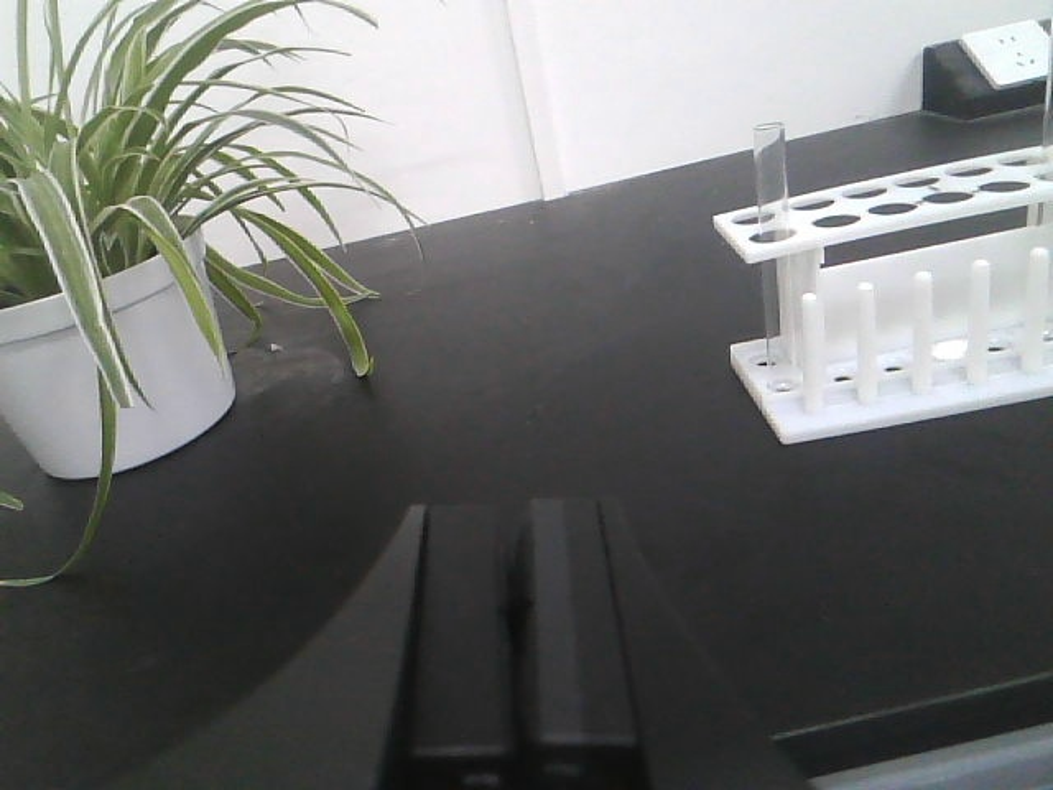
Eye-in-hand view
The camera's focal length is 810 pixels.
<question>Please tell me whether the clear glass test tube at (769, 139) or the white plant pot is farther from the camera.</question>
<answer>the white plant pot</answer>
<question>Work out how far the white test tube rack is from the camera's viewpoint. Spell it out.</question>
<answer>four hundred thirty-four millimetres</answer>
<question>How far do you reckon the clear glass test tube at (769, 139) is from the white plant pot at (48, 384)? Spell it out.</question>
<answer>four hundred thirty-six millimetres</answer>
